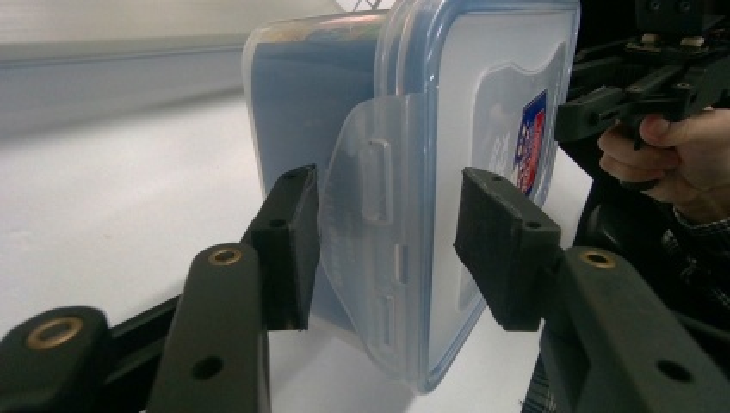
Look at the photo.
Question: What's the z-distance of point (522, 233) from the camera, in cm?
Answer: 8.2 cm.

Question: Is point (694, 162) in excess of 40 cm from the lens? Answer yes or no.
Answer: No.

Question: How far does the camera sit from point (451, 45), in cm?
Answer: 10.7 cm.

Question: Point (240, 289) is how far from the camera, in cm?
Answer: 6.7 cm.

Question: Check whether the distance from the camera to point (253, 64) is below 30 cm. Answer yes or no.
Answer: Yes.

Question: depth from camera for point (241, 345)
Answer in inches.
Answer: 2.2 in.

